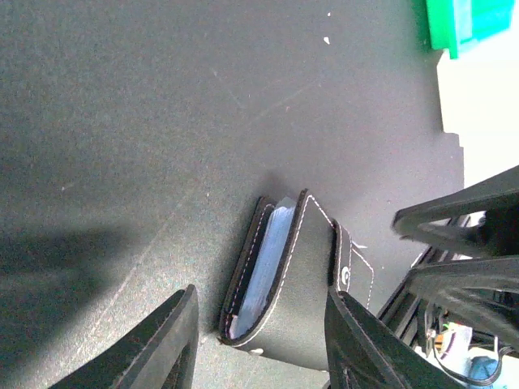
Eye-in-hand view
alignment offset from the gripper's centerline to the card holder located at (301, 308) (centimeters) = 1.8 right, 4.1 down
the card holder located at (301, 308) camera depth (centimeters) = 15.0
